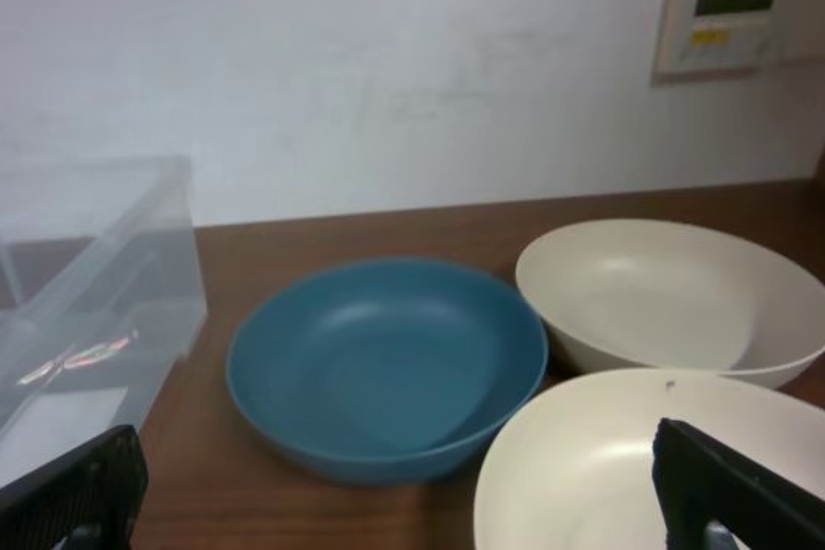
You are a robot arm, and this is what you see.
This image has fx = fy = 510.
After exchanging the two side halves of this picture, would the right half contain the part of the container at (49, 307)?
A) yes B) no
Answer: A
Of the right or left border of the picture, which does the container at (49, 307) sit nearer to?
A) right B) left
Answer: B
